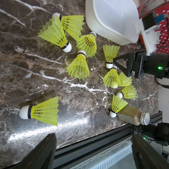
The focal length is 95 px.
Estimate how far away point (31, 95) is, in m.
0.223
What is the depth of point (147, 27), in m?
0.233
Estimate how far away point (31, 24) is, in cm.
22.5
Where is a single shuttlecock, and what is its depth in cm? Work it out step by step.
Location: (44, 111)
Opposite edges: (20, 109), (58, 111)
Size in pixels = sqrt((58 - 20)**2 + (111 - 109)**2) = 38 px
True size ~ 7.8 cm
Depth = focal length * true size / size in pixels = 95 * 7.8 / 38 = 19.5 cm
